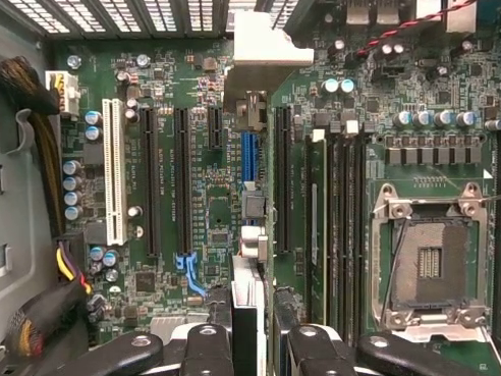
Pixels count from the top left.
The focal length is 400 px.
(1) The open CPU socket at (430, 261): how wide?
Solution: 8 cm
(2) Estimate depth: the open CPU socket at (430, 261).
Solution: 26 cm
